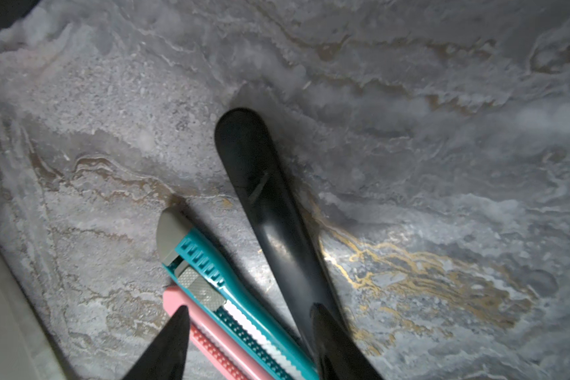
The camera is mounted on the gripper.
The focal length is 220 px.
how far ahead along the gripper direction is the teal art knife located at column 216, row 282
1.5 in
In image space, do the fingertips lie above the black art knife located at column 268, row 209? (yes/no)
No
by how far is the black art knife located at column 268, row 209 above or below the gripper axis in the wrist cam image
Up 1.1 in
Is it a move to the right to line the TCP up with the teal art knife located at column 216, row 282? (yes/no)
No
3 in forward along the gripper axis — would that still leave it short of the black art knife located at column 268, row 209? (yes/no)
No
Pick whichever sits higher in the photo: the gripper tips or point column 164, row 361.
The gripper tips
